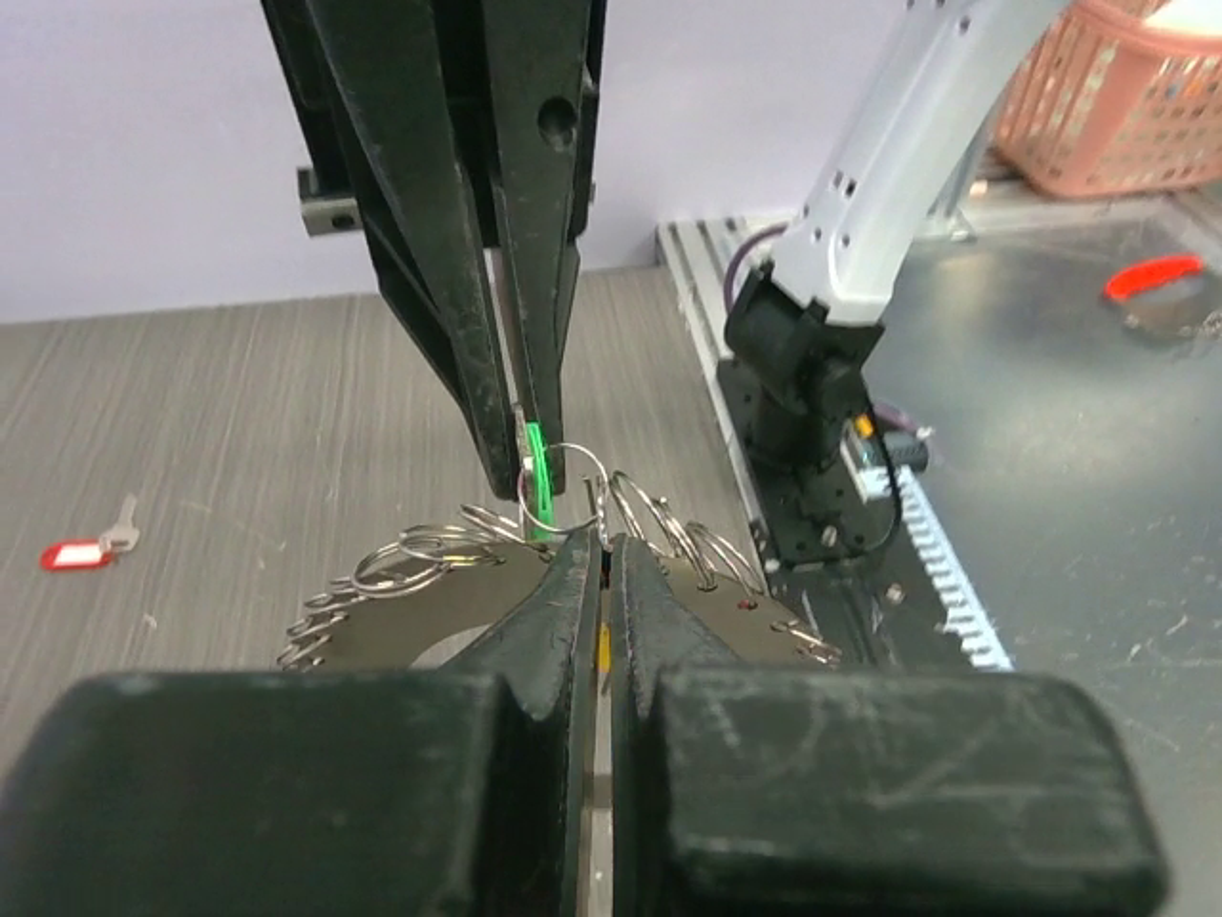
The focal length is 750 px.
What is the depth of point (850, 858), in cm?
2.9
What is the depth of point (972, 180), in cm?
75.3
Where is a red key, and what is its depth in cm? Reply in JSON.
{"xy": [69, 554], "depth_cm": 50.4}
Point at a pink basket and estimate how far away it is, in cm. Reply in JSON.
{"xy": [1114, 106], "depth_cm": 70.0}
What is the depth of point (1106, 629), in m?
0.461
